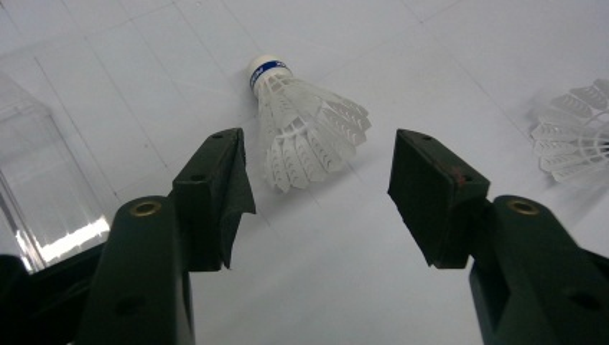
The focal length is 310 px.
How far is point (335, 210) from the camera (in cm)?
18.1
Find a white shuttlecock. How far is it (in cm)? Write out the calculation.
Position in the image: (569, 134)
Edges: (570, 91), (570, 180)
Apparent size = 180 − 91 = 89 px
Real size ≈ 6.0 cm
Depth = focal length × real size ÷ apparent size = 310 × 6.0 ÷ 89 = 20.9 cm
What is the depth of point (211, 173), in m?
0.080
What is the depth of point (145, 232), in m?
0.067
